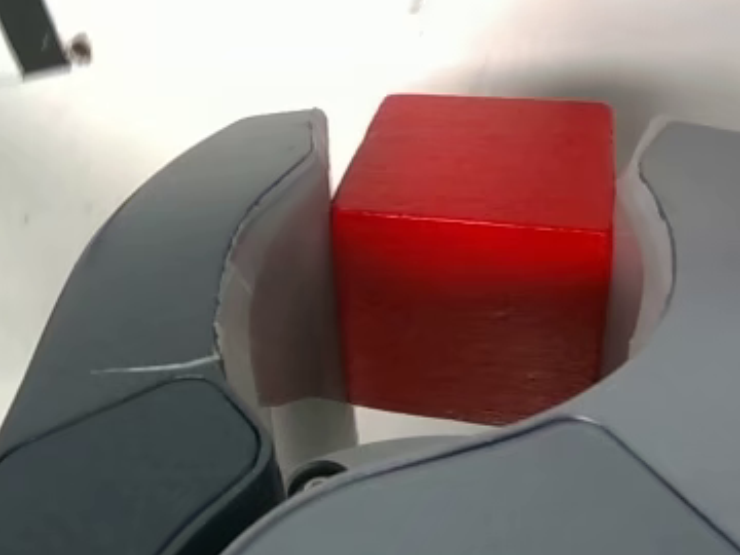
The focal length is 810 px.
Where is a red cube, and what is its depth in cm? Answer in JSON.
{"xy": [473, 257], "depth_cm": 11.3}
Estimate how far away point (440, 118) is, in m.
0.136
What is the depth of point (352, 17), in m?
0.239
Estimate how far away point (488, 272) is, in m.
0.114
